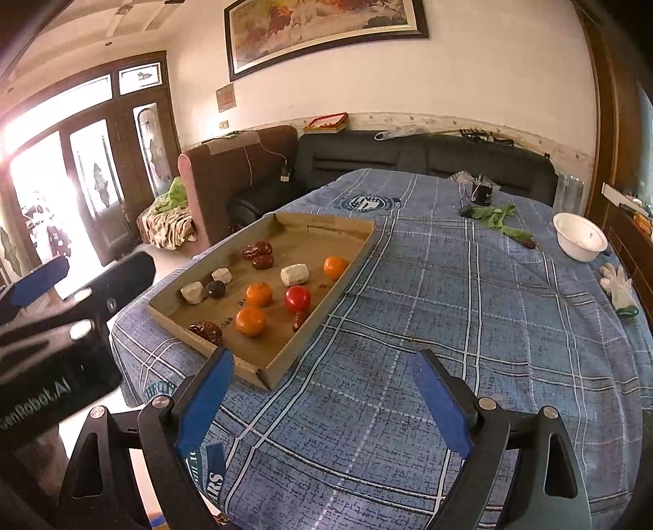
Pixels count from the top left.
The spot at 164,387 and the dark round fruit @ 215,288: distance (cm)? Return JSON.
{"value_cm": 14.7}

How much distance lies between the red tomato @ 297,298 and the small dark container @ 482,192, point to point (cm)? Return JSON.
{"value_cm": 54.3}

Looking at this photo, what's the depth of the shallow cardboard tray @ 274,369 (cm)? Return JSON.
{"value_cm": 19.0}

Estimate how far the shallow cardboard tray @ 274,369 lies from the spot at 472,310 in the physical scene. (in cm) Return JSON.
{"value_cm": 23.6}

